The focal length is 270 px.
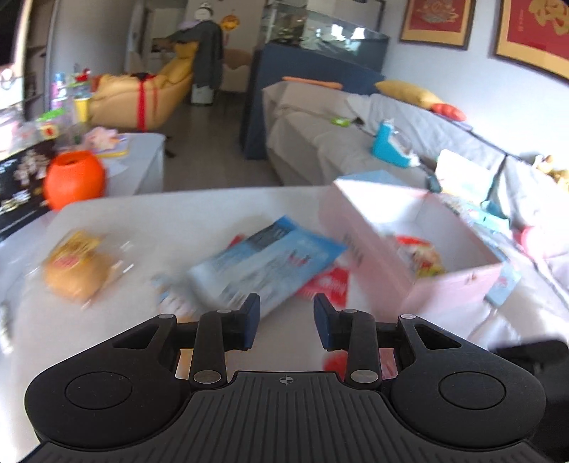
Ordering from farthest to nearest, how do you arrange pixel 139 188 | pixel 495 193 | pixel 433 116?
pixel 433 116
pixel 495 193
pixel 139 188

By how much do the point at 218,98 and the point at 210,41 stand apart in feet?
6.753

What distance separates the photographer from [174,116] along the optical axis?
269.5 cm

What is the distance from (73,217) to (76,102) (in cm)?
305.5

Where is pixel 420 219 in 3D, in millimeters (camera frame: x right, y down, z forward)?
(238, -29, 428)

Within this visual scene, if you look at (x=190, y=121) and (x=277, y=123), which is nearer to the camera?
(x=277, y=123)

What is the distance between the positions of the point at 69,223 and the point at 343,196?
36.3 centimetres

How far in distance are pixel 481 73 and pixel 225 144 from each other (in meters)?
1.967

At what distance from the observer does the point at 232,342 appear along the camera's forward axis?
0.091 meters

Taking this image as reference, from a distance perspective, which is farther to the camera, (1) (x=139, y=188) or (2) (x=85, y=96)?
(2) (x=85, y=96)

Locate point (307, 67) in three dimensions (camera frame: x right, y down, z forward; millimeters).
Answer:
(147, -1146, 1556)

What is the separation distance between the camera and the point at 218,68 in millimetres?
1496

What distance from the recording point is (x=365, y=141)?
1.215 meters

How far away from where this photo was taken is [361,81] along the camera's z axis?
5.429 feet

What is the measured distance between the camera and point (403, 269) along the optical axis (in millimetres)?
219

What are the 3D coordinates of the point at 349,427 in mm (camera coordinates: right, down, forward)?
(13, 40, 44)

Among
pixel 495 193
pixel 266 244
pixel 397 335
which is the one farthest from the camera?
pixel 495 193

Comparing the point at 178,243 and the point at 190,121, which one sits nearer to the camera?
the point at 178,243

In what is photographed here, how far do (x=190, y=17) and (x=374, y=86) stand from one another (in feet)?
14.424

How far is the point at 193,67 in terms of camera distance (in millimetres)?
1392

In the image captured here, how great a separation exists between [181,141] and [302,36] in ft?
4.256

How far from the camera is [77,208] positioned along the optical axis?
0.956ft

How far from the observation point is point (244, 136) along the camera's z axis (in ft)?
6.289
